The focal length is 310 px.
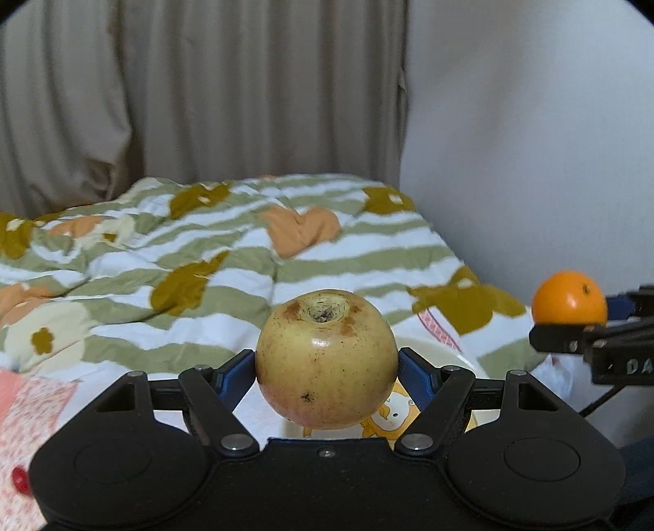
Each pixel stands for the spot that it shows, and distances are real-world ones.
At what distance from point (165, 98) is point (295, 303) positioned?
3.893ft

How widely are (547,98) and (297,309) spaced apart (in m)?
0.80

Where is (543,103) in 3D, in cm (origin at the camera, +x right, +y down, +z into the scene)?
(52.6, -44.4, 50.7)

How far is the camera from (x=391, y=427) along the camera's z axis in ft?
0.82

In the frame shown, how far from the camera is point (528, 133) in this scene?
587 millimetres

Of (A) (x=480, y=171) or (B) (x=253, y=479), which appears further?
(A) (x=480, y=171)

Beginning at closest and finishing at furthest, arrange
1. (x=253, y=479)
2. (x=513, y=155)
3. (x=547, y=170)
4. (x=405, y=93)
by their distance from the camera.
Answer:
(x=253, y=479) → (x=547, y=170) → (x=513, y=155) → (x=405, y=93)

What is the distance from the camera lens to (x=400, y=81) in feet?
3.24

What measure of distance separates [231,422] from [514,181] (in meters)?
0.87

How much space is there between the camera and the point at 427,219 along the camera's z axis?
113.0cm

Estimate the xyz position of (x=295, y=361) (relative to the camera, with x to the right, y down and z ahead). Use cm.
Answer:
(-1.3, 3.0, 12.0)

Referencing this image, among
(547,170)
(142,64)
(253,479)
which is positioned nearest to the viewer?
(253,479)

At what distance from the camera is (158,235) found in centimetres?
79.2

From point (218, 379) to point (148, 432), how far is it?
0.05 meters

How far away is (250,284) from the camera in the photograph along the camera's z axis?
24.31 inches

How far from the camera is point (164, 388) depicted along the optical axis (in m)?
0.09

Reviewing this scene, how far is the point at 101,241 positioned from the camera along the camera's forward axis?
2.289ft

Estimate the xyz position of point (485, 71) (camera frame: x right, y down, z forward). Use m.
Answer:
(0.458, -0.621, 0.635)

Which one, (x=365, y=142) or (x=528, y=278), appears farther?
(x=365, y=142)

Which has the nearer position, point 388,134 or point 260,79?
point 260,79

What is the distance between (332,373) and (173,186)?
1.14m

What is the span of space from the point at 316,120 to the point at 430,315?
1078mm

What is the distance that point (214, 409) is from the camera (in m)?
0.08
